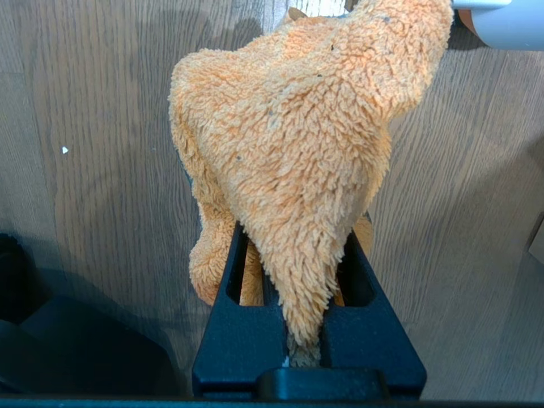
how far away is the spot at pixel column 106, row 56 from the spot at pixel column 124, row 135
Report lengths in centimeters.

8 cm

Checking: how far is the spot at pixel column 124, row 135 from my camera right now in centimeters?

40 cm

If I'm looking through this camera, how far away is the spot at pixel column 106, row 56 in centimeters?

37 cm

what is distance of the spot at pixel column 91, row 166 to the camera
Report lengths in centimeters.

42 cm

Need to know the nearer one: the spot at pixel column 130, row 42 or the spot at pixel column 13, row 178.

The spot at pixel column 130, row 42

